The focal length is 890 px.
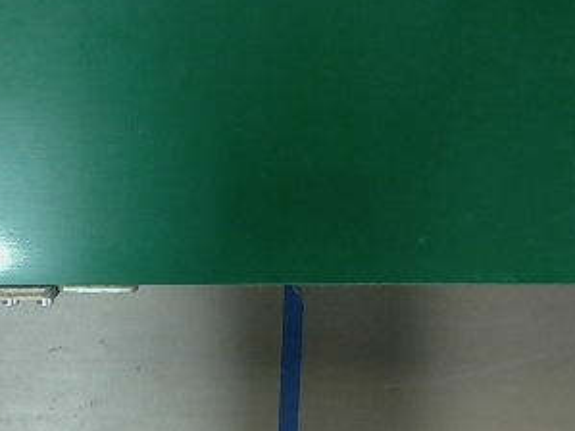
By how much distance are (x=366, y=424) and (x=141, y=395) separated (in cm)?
11.8

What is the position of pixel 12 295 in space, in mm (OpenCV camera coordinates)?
(-116, 33, 365)

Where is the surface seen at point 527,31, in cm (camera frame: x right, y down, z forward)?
(9.6, -7.4, 37.6)

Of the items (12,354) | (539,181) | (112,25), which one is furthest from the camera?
(12,354)

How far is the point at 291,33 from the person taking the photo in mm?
365

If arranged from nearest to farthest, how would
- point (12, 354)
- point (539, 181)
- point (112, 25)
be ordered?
point (112, 25) → point (539, 181) → point (12, 354)

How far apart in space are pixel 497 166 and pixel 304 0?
0.343ft

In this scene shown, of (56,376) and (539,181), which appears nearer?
(539,181)

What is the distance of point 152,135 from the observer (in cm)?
36.4

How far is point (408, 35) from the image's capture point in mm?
371

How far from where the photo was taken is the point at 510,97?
1.241 feet

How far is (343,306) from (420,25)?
0.15 m

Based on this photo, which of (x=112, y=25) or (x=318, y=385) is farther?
(x=318, y=385)

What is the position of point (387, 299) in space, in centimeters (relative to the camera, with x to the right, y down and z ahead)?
(5.0, 4.2, 45.5)

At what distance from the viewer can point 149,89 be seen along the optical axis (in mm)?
362

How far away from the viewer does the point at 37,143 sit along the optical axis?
1.178ft

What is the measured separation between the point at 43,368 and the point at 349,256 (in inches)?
6.82

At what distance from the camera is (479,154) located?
0.38 metres

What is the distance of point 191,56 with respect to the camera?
362mm

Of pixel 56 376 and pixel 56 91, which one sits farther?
pixel 56 376

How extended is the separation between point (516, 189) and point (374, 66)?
0.08 m

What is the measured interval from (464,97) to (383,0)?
0.168 feet

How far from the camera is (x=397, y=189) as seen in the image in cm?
37.7
